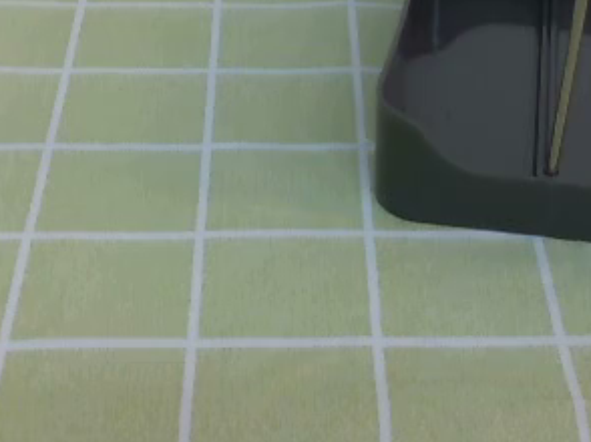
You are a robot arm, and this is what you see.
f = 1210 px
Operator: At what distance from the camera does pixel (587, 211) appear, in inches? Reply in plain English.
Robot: Relative to the camera, pixel (587, 211) sits at a depth of 14 inches.
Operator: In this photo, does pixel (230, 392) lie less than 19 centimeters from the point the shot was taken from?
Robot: no
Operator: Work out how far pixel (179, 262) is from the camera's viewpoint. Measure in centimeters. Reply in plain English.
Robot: Looking through the camera, pixel (179, 262) is about 35 centimeters away.
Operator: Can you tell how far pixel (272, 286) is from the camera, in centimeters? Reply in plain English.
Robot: Pixel (272, 286) appears at a camera distance of 35 centimeters.
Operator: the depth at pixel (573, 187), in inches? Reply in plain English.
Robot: The distance from the camera to pixel (573, 187) is 14 inches.
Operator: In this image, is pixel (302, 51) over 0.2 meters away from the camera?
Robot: yes
